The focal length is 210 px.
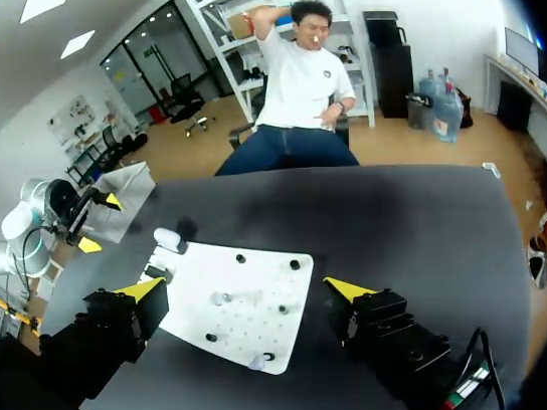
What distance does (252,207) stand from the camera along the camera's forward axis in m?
0.376

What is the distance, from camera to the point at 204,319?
0.251m

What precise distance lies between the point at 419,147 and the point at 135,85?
14.928 feet

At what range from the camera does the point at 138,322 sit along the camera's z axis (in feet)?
0.206

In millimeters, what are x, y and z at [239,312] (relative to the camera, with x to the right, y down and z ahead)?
(-41, 138, 247)

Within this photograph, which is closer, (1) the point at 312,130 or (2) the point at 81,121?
(1) the point at 312,130

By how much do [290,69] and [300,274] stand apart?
0.893m

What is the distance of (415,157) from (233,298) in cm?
159.2

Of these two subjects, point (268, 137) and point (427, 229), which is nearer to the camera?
point (427, 229)

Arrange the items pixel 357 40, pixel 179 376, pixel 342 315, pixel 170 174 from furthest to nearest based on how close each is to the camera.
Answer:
pixel 170 174
pixel 357 40
pixel 179 376
pixel 342 315

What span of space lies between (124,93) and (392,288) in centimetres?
486.3

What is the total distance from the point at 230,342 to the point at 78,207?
0.380 meters

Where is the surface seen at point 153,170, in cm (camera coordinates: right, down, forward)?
(-151.9, -45.3, 238.5)

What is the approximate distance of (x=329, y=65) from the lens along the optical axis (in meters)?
0.819

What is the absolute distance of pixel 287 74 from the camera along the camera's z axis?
83.3 cm

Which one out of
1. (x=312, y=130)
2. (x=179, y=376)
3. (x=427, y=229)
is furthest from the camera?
(x=312, y=130)

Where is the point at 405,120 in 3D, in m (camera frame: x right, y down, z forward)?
(1.260, -0.790, 1.605)

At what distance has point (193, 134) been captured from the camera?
106.50 inches

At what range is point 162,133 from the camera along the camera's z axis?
10.972ft

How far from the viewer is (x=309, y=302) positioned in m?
0.238

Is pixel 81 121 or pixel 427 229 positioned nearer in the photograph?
pixel 427 229

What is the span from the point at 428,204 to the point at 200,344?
1.266ft

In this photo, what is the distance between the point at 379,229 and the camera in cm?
27.3
